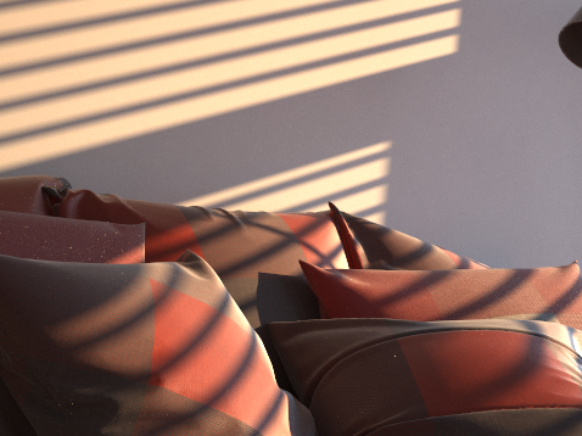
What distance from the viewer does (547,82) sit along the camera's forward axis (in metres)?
3.10

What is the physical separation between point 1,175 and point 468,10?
4.41ft

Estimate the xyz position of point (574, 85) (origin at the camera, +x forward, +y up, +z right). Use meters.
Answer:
(3.16, 0.39, 0.84)

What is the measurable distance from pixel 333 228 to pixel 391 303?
36 cm

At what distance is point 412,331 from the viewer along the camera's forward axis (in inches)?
74.7

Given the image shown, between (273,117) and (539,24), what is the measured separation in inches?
36.9

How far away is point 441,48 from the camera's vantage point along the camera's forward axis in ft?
9.49

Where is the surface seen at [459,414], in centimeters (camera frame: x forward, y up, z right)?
(167, -31, 27)

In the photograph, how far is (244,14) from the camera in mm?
2581

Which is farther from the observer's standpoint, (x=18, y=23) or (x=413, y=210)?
(x=413, y=210)

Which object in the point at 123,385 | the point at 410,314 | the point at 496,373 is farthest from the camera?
the point at 410,314

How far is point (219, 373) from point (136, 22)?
106 centimetres

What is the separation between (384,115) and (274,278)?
779mm

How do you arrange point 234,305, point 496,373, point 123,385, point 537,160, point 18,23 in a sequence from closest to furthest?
point 123,385, point 496,373, point 234,305, point 18,23, point 537,160

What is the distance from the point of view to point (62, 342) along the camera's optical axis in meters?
1.53

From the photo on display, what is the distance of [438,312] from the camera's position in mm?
2164

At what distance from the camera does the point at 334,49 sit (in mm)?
2715

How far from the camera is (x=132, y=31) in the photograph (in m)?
2.44

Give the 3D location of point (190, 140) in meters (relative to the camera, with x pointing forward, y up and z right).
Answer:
(2.52, 0.18, -0.23)

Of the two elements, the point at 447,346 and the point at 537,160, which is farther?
the point at 537,160

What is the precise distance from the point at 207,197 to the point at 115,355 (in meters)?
1.02

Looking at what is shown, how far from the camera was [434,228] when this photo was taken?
9.51ft

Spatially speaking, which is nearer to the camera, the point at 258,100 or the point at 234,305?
the point at 234,305
